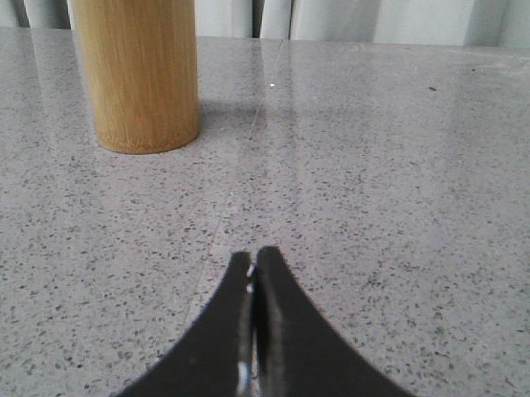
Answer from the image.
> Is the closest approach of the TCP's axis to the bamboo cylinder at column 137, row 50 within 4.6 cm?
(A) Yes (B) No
(B) No
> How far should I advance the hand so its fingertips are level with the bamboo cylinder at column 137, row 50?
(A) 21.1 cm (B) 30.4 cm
(A) 21.1 cm
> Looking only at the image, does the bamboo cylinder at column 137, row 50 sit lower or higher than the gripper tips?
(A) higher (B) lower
(A) higher
